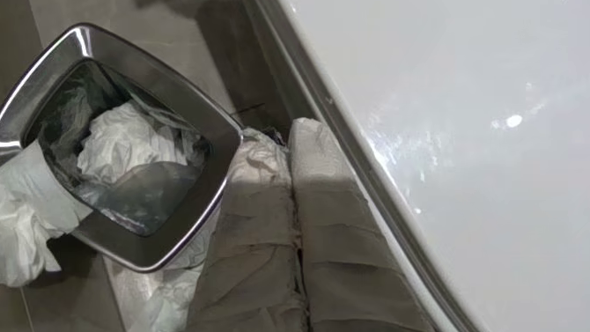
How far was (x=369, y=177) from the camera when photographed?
393 millimetres

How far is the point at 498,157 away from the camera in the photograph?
388 mm

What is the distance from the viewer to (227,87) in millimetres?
883

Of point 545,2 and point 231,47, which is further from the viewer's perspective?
point 231,47

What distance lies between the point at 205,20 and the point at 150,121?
29.7cm

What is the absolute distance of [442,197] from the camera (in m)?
0.384

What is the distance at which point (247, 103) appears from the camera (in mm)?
882

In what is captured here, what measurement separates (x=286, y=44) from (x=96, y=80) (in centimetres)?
31.2

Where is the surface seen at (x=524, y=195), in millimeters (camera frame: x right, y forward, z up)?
(144, 385, -19)

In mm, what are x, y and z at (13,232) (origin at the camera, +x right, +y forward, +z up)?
(-267, 518, -63)

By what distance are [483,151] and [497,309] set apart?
101 millimetres

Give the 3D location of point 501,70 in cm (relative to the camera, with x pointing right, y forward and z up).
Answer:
(13.4, 39.8, 6.3)

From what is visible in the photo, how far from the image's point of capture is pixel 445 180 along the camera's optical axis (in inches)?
15.16

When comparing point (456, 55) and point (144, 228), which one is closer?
point (456, 55)

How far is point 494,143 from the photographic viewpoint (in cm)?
39.0

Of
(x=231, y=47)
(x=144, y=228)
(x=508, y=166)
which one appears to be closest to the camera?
(x=508, y=166)

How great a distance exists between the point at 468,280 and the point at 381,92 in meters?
0.134

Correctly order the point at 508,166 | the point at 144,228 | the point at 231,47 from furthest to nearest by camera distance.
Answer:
the point at 231,47
the point at 144,228
the point at 508,166

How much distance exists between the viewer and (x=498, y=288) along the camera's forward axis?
37.8 cm

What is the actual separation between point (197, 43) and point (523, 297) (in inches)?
25.91

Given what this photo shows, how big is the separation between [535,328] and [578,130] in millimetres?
129

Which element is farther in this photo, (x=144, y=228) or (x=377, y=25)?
(x=144, y=228)

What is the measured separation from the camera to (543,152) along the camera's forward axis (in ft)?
1.278
